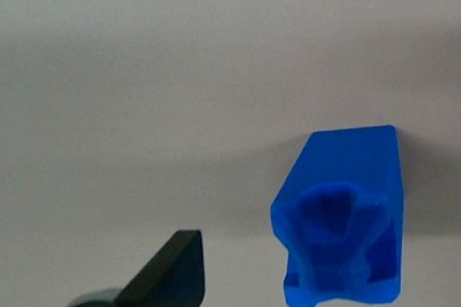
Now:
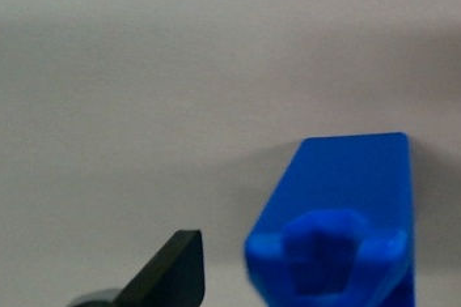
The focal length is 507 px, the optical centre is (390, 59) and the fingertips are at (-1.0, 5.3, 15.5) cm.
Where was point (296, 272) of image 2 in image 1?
[309, 226]
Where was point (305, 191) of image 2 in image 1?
[314, 170]
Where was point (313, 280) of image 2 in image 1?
[321, 231]
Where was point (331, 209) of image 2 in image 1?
[334, 182]
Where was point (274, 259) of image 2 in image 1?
[293, 217]
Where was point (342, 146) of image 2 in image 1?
[342, 137]
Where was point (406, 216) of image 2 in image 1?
[391, 185]
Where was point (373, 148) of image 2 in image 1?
[369, 137]
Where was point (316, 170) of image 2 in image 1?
[321, 155]
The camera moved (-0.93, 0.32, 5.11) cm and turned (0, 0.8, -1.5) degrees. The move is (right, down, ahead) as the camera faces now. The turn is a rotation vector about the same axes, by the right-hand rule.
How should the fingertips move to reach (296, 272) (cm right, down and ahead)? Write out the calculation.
In image 1: (309, 226)
Lens distortion: small
Corrected for the turn = (309, 226) rotated by (0, -0.8, 1.5) degrees = (297, 224)
Parallax in y = 224 − 272 = -48 px
Pixels from centre = 224 − 59 = 165 px
Depth = (focal length × move down − pixels from centre × move ahead) / parallax = (507 × 0.32 − 165 × 5.11) / (-48) = (162.24 − 843.15) / (-48) = -680.91 / (-48) = 14.2 cm
Right of the camera = (x − centre x) × depth / focal length = (296 − 390) × 14.2 / 507 = -2.6 cm
Down from the camera = (y − centre y) × depth / focal length = (272 − 59) × 14.2 / 507 = 6.0 cm
Offset = (right, down, depth) − fingertips = (-2.6, 6.0, 14.2) − (-1.0, 5.3, 15.5) = (-1.6, 0.7, -1.3) cm
Between the fingers? yes
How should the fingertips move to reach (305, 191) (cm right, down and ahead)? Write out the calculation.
In image 1: (314, 170)
Lens distortion: small
Corrected for the turn = (314, 170) rotated by (0, -0.8, 1.5) degrees = (304, 168)
Parallax in y = 168 − 191 = -23 px
Pixels from centre = 168 − 59 = 109 px
Depth = (focal length × move down − pixels from centre × move ahead) / parallax = (507 × 0.32 − 109 × 5.11) / (-23) = (162.24 − 556.99) / (-23) = -394.75 / (-23) = 17.2 cm
Right of the camera = (x − centre x) × depth / focal length = (305 − 390) × 17.2 / 507 = -2.9 cm
Down from the camera = (y − centre y) × depth / focal length = (191 − 59) × 17.2 / 507 = 4.5 cm
Offset = (right, down, depth) − fingertips = (-2.9, 4.5, 17.2) − (-1.0, 5.3, 15.5) = (-1.9, -0.8, 1.7) cm
Between the fingers? no
